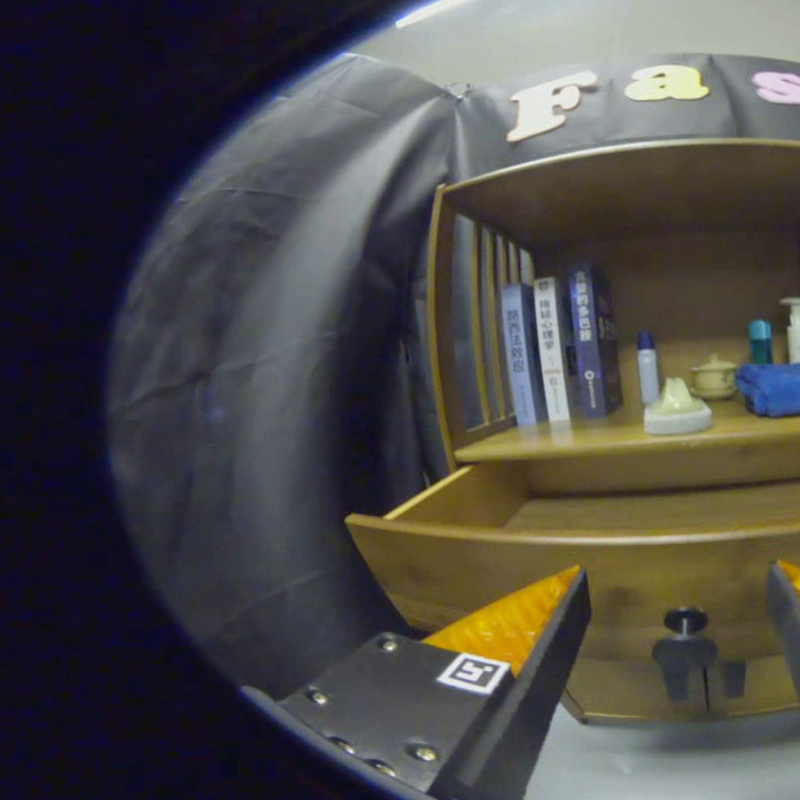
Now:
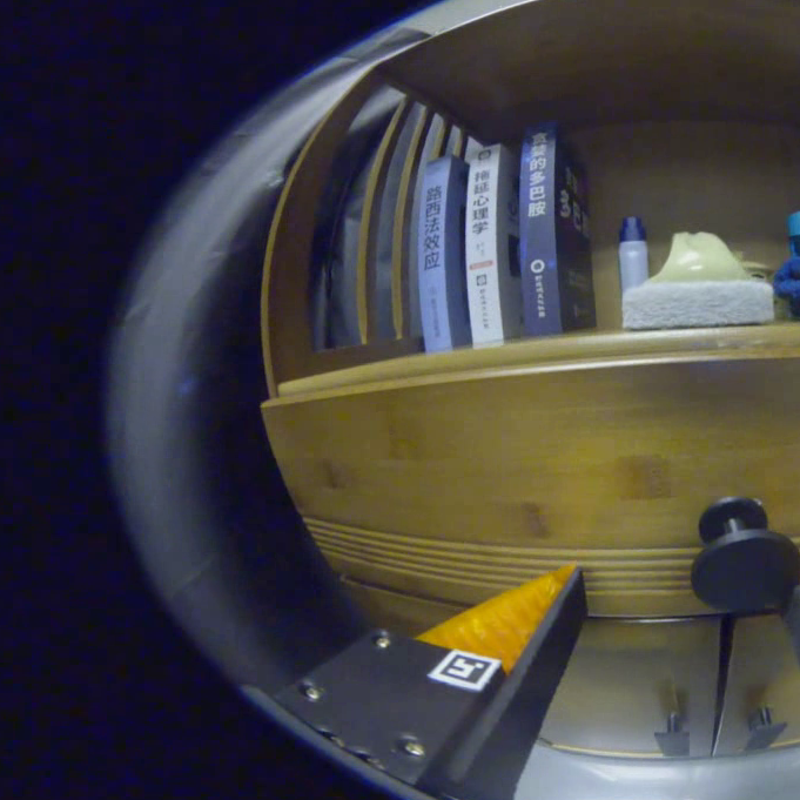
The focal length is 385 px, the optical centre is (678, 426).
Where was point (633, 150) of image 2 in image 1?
[642, 265]
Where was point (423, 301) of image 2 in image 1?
[515, 393]
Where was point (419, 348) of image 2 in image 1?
[515, 424]
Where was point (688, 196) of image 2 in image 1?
[684, 302]
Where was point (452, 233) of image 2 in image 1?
[530, 345]
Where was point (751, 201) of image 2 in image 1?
[728, 304]
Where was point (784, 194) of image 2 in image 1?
[752, 296]
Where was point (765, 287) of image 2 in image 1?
[703, 413]
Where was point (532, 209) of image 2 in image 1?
[582, 335]
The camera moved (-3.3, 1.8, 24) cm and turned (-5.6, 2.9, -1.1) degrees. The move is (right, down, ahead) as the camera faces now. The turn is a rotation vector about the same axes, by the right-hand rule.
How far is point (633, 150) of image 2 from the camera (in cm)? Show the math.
Same point in image 1: (642, 265)
Lens distortion: too large to triangulate
Estimated depth ≈ 39.7 cm
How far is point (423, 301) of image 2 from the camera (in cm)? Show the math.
Same point in image 1: (515, 393)
Lens distortion: too large to triangulate
Estimated depth ≈ 28.9 cm
